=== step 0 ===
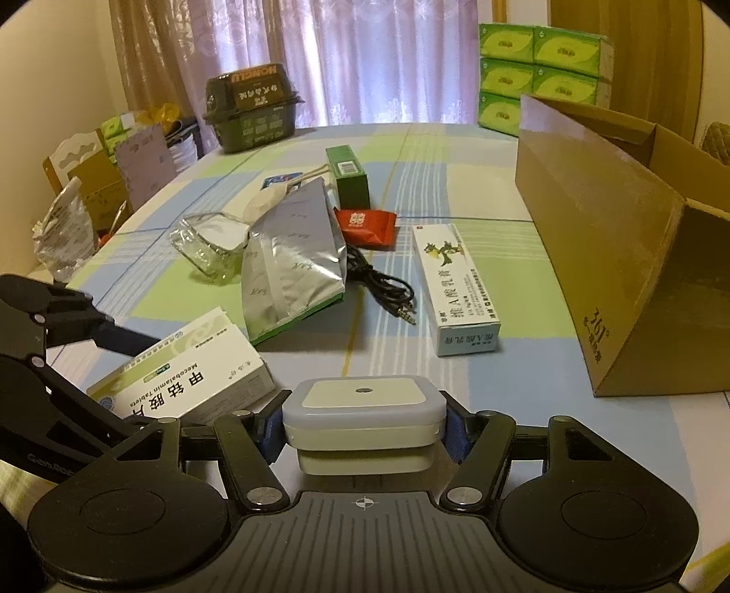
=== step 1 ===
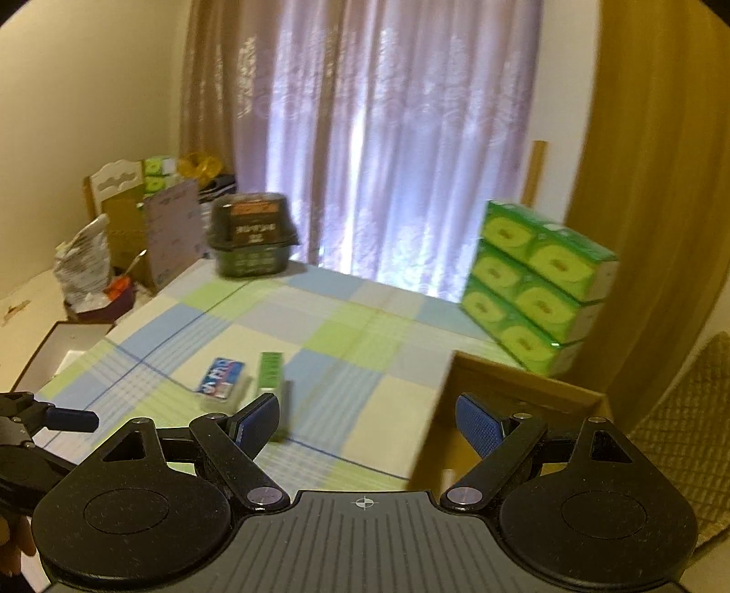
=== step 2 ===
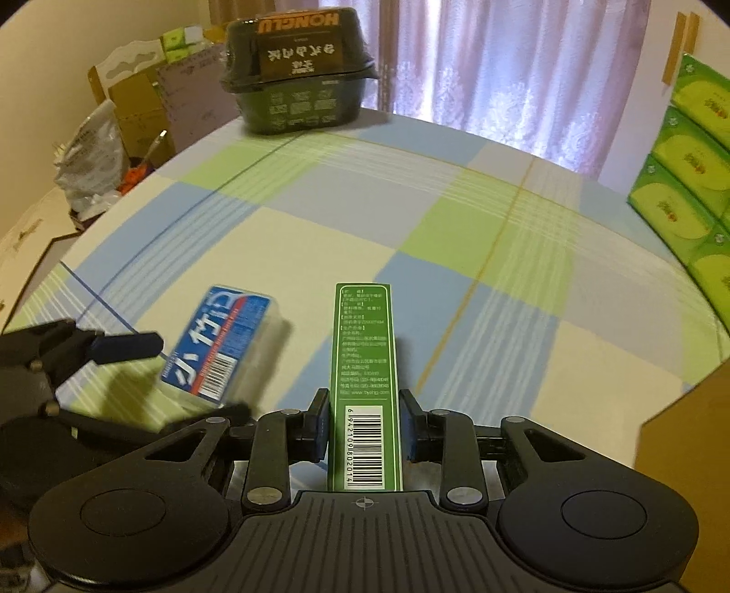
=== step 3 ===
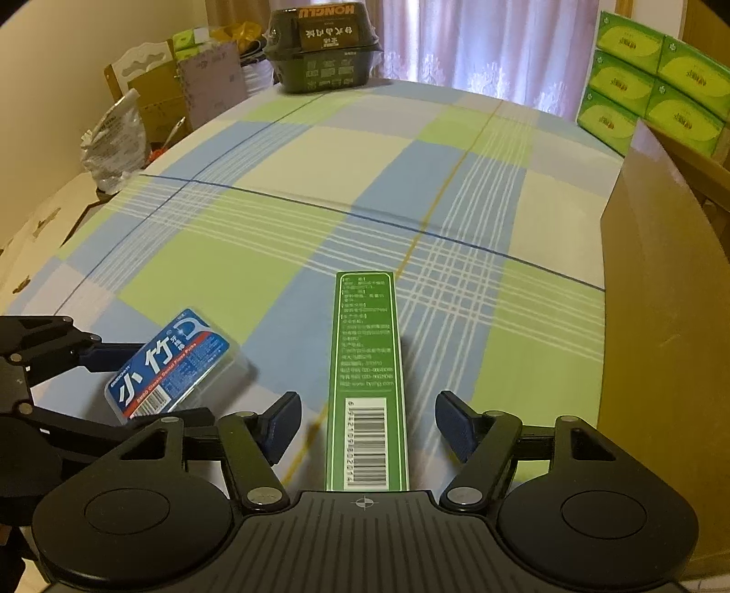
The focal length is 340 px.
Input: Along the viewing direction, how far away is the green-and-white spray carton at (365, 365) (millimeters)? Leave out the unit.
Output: 127
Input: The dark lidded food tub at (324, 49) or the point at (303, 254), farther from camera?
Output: dark lidded food tub at (324, 49)
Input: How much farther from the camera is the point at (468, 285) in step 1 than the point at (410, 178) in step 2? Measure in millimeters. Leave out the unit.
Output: 349
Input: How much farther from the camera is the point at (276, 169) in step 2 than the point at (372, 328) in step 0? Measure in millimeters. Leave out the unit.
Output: 124
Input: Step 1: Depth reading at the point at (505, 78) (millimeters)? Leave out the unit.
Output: 1072
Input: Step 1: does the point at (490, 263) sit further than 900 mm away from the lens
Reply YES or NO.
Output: NO
